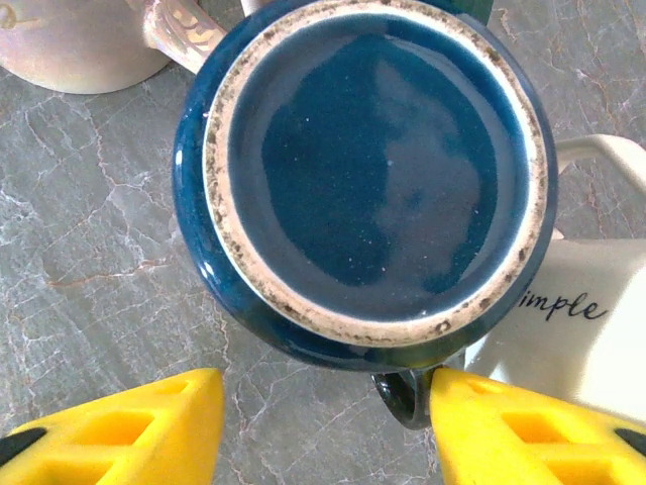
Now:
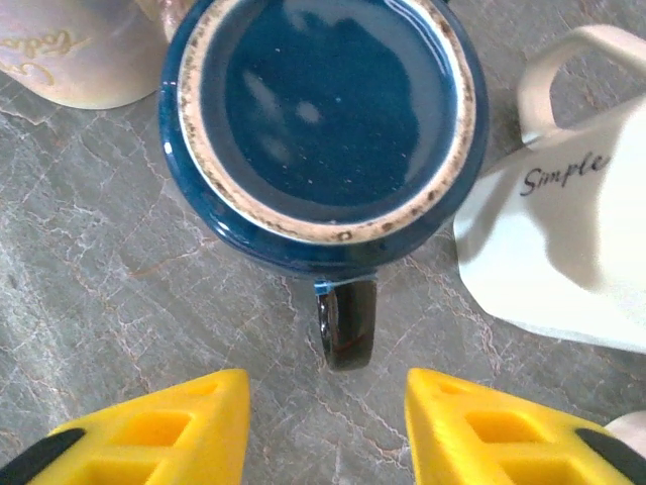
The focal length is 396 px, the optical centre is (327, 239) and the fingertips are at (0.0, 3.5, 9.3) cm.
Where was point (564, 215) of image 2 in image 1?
[540, 350]
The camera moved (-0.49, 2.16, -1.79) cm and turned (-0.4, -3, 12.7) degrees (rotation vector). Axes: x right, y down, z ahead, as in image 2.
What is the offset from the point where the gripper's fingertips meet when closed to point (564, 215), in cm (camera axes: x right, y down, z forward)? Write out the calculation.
Match in image 1: (540, 350)
Lens distortion: small
Without the rotation = (540, 350) rotated by (0.4, 3, -12.7) degrees = (587, 297)
Disparity in y = 297 - 215 = 82 px
Pixels from centre = 297 - 239 = 58 px
Depth = (focal length * move down - pixels from centre * move ahead) / disparity = (396 * 2.16 - 58 * (-1.79)) / 82 = (855.36 - (-103.82)) / 82 = 959.18 / 82 = 11.7 cm
Right of the camera = (x - centre x) * depth / focal length = (564 - 327) * 11.7 / 396 = 7.0 cm
Down from the camera = (y - centre y) * depth / focal length = (215 - 239) * 11.7 / 396 = -0.7 cm
Offset = (right, down, depth) - fingertips = (7.0, -0.7, 11.7) - (0.0, 3.5, 9.3) = (7.0, -4.2, 2.4) cm
If I closed now, would that point be between the fingertips? no
